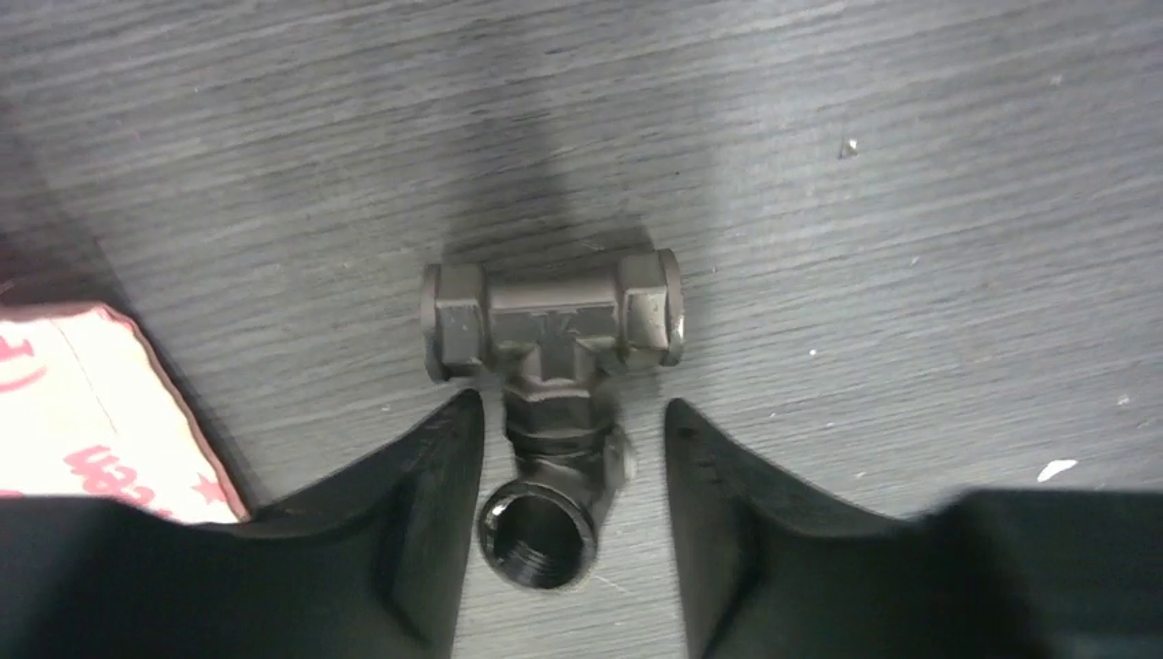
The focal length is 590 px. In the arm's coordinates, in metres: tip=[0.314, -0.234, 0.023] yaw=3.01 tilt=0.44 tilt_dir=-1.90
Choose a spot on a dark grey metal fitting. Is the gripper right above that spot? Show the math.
Dark grey metal fitting: at (549, 343)
Spot straight below the gripper: (571, 404)
Offset right in the image: about -0.006 m
Offset up in the image: about 0.027 m
Image right, in the arm's axes = (cos(yaw), sin(yaw)) = (cos(3.01), sin(3.01)) = (-0.991, 0.131)
Image up, in the arm's axes = (-sin(yaw), cos(yaw)) = (-0.131, -0.991)
Move = offset right * image right + offset up * image up = -0.006 * (-0.991, 0.131) + 0.027 * (-0.131, -0.991) = (0.002, -0.028) m
Goal = tip + move = (0.314, -0.234) + (0.002, -0.028) = (0.316, -0.262) m
Length of the move = sqrt(0.002^2 + (-0.028)^2) = 0.028 m
Lined up (within 0.02 m)? 0.028 >= 0.02, so no
